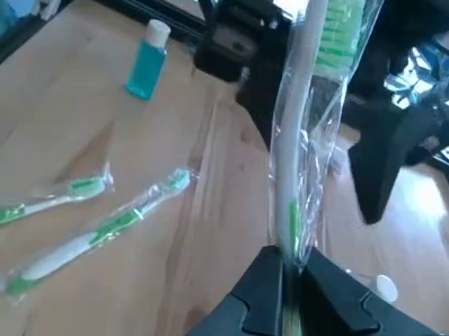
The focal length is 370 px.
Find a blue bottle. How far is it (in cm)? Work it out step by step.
Location: (143, 78)
Opposite edges: (137, 96), (162, 23)
Span in the image = sqrt((162 - 137)^2 + (96 - 23)^2) = 77 px
True span ≈ 9.0 cm
Depth = focal length * true span / span in the image = 370 * 9.0 / 77 = 43.2 cm
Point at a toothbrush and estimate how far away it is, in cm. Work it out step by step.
Location: (131, 213)
Opposite edges: (5, 293), (192, 174)
Span in the image = sqrt((192 - 5)^2 + (293 - 174)^2) = 222 px
True span ≈ 19.0 cm
Depth = focal length * true span / span in the image = 370 * 19.0 / 222 = 31.7 cm
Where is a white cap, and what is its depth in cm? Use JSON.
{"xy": [156, 29], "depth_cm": 39.0}
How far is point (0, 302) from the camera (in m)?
0.242
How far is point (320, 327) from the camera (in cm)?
7.5
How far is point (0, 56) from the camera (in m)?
0.376
